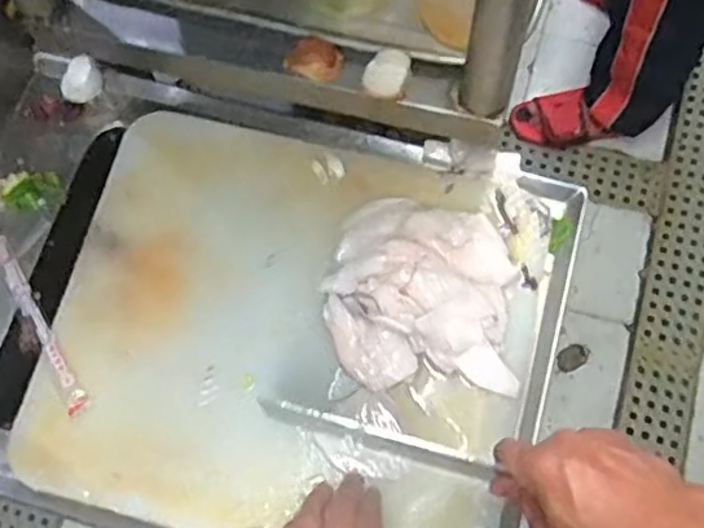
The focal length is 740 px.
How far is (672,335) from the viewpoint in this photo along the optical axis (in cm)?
138.1

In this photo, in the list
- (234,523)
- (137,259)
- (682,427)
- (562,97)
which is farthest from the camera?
(562,97)

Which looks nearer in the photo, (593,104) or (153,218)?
(153,218)

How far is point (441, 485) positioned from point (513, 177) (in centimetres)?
27.6

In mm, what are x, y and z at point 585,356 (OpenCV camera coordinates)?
(425, 168, 1360)

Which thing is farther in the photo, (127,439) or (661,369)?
(661,369)

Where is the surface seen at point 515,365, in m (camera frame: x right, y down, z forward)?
(0.134, 0.083, 0.609)

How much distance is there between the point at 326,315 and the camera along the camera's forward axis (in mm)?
616

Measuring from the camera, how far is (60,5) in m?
0.624

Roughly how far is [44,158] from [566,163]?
1.081 m

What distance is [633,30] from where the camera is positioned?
1222 millimetres

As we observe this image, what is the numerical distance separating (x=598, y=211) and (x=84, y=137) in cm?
104.7

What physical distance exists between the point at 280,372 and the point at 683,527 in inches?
12.63

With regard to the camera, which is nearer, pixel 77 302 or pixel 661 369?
pixel 77 302

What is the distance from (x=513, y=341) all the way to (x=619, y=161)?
0.988 metres

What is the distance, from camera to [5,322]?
25.86 inches

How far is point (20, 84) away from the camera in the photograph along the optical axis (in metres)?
0.723

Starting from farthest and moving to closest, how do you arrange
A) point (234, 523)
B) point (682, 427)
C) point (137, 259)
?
point (682, 427) → point (137, 259) → point (234, 523)

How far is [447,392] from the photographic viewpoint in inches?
23.61

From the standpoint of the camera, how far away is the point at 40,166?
27.43 inches

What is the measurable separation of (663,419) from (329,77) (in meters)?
1.014

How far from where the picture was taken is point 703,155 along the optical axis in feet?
4.869

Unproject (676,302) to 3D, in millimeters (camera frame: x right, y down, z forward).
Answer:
(603, 71, 1393)
